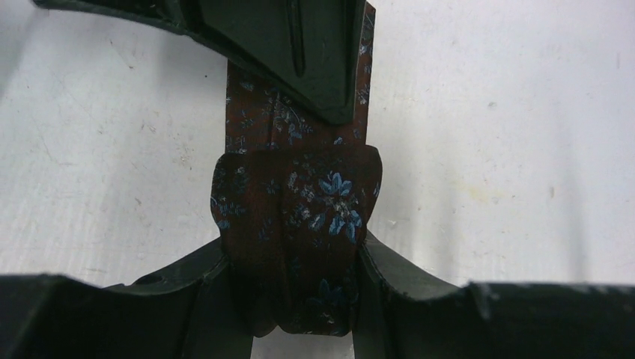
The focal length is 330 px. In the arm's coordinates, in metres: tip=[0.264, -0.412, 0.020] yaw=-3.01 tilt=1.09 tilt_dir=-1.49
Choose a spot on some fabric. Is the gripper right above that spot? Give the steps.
Fabric: pixel (296, 185)
Spot straight below the gripper: (304, 220)
Error right in the picture ≈ -0.005 m
Error up in the picture ≈ 0.008 m
Picture right, in the arm's axes = (cos(yaw), sin(yaw)) = (cos(-3.01), sin(-3.01)) = (-0.991, -0.131)
Picture up, in the arm's axes = (-sin(yaw), cos(yaw)) = (0.131, -0.991)
Move = error right × picture right + error up × picture up = -0.005 × (-0.991, -0.131) + 0.008 × (0.131, -0.991) = (0.006, -0.007) m
Target = tip + move = (0.264, -0.412) + (0.006, -0.007) = (0.270, -0.419) m
Distance to move = √(0.006² + (-0.007)²) = 0.009 m
Lined up (within 0.02 m)? 0.009 < 0.02, so yes
